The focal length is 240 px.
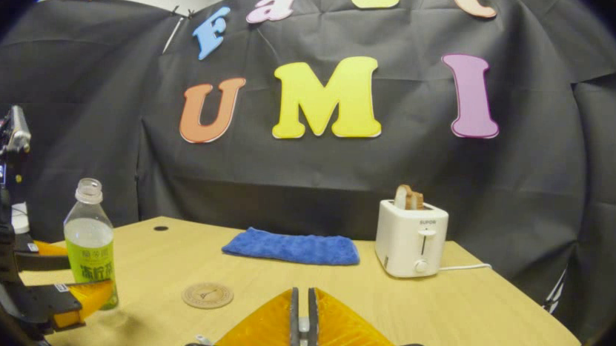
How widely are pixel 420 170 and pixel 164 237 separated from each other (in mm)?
803

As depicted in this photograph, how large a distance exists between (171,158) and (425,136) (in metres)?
0.95

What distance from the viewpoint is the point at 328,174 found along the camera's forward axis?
709 millimetres

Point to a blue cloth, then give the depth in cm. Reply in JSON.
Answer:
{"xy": [290, 248], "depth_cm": 58.1}

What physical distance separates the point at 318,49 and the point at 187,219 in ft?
2.98

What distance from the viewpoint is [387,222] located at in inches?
20.43

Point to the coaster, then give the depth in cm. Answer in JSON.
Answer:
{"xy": [207, 295], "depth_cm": 33.1}

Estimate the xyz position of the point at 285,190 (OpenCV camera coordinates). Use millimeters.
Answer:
(-73, 64, 741)

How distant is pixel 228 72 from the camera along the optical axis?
0.86m

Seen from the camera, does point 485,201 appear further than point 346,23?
No

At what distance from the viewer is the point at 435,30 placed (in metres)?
0.57

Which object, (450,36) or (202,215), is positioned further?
(202,215)

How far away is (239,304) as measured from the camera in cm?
32.7

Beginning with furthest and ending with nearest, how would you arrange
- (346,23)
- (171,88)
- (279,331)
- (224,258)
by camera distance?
(171,88)
(346,23)
(224,258)
(279,331)

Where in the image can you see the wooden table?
(483,328)

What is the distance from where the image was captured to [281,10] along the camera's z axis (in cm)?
79.5

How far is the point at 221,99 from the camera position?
855 millimetres

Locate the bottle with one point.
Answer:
[90, 247]

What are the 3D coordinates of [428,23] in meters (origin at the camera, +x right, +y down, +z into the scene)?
(0.417, -0.606, 0.581)

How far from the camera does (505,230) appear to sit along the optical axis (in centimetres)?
51.1

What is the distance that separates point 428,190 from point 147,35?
1625 millimetres

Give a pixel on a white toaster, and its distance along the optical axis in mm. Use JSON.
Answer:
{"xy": [411, 238], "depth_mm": 424}
